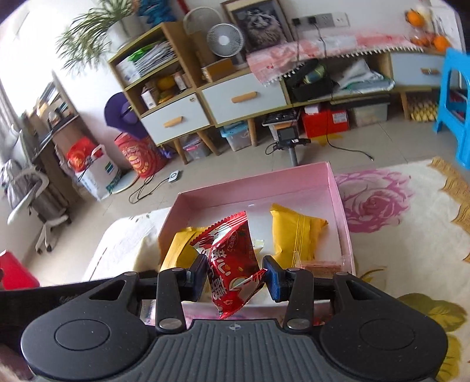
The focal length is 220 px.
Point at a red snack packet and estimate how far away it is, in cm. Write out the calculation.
Location: (231, 259)
Opposite edges: (208, 274), (255, 256)
Size in pixels = √((255 - 208)² + (274 - 256)²) = 50 px
Actual size ≈ 3.2 cm
Distance = focal length · actual size / size in pixels = 220 · 3.2 / 50 = 14.1 cm
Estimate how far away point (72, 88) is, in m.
1.17
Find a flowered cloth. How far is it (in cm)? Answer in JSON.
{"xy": [411, 223], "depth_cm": 20.6}
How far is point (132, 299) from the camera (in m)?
0.07
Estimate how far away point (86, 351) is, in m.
0.03
